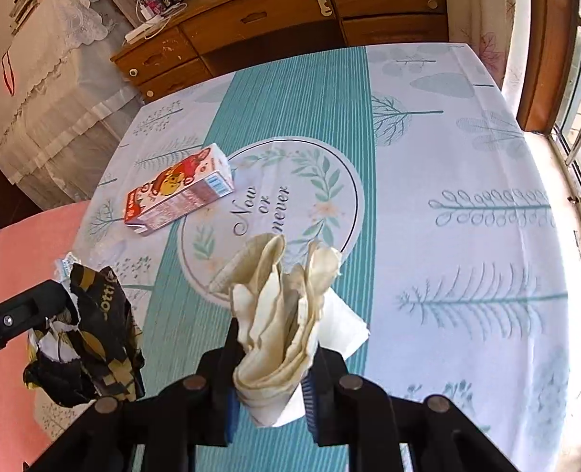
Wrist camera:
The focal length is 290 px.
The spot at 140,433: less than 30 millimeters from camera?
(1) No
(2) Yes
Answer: 1
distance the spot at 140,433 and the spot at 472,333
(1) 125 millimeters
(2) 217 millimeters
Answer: 2
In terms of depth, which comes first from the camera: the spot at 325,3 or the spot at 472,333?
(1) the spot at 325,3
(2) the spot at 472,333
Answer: 2
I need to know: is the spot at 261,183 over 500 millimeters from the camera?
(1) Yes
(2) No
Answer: 2
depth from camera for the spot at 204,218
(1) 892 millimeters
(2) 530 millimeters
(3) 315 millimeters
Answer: 3
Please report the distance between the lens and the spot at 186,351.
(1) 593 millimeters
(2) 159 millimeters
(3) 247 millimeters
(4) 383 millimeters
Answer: 3
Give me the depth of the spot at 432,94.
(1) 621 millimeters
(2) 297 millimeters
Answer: 2
